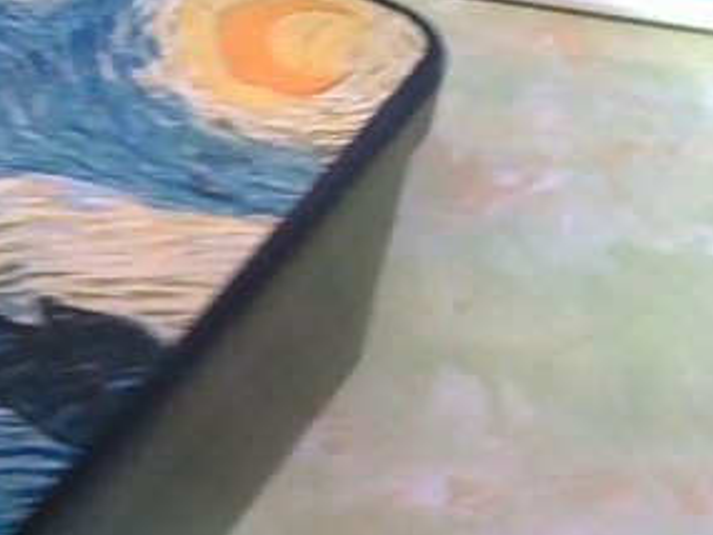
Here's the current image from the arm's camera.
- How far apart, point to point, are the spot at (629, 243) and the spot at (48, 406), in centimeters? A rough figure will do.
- 19cm
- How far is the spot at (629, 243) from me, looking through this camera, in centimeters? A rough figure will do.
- 27cm
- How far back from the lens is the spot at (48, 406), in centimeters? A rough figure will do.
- 12cm
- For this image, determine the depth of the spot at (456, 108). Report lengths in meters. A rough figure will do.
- 0.30m
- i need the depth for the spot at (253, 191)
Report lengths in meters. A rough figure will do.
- 0.15m
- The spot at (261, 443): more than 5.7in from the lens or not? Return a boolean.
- true
